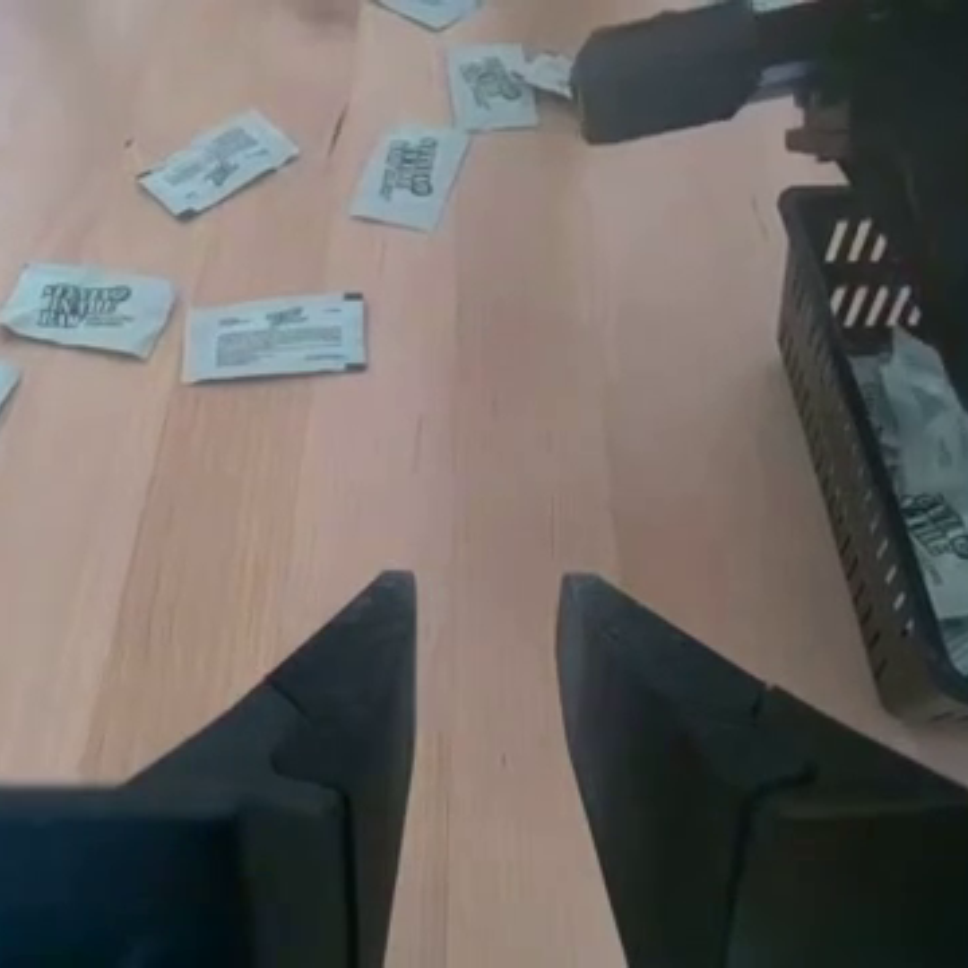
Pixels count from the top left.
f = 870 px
Prompt: how far to strafe and how far to raise or lower to aim at the bin at pixel (x=912, y=638)
Response: The move is 0.099 m right and 0.039 m down.

Prompt: What's the camera depth reading for the bin at pixel (x=912, y=638)?
Response: It's roughly 0.185 m from the lens.

